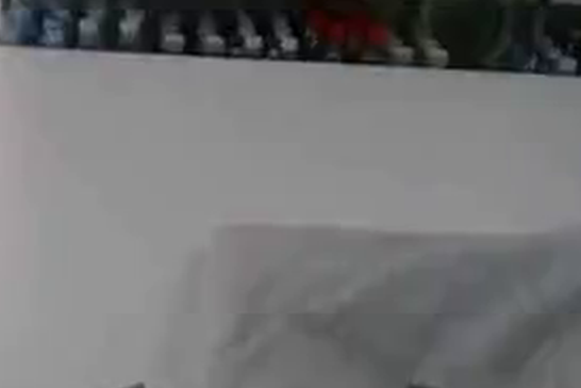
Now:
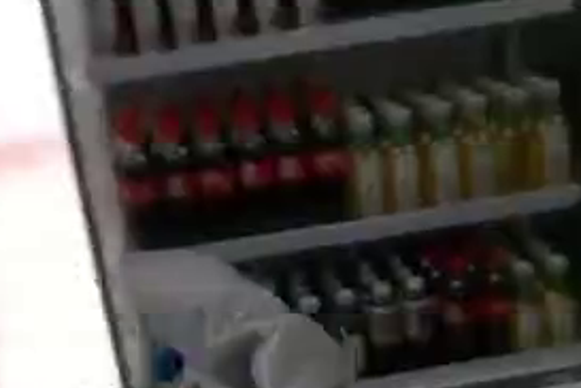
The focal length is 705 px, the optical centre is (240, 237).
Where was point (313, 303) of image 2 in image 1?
[178, 41]
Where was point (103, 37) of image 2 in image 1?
out of view
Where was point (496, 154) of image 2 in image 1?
out of view
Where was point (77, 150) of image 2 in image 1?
out of view
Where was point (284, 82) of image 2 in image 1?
out of view
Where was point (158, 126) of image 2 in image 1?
out of view
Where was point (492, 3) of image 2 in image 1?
out of view
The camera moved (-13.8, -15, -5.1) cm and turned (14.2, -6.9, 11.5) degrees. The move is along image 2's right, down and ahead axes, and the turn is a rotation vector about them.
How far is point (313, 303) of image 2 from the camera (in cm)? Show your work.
Same point in image 1: (178, 41)
Lens distortion: small
Without the rotation = (178, 41) rotated by (-14.2, 6.9, -11.5) degrees = (244, 227)
Disparity in y = 227 − 303 = -76 px
Pixels from centre = 227 − 237 = -10 px
Depth = (focal length × move down − pixels from centre × move ahead) / disparity = (705 × (-15) − (-10) × (-5.1)) / (-76) = (-10575 − 51) / (-76) = -10626 / (-76) = 139.8 cm
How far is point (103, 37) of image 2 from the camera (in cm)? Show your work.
Same point in image 1: out of view, so can't triangulate
Depth ≈ 126.2 cm
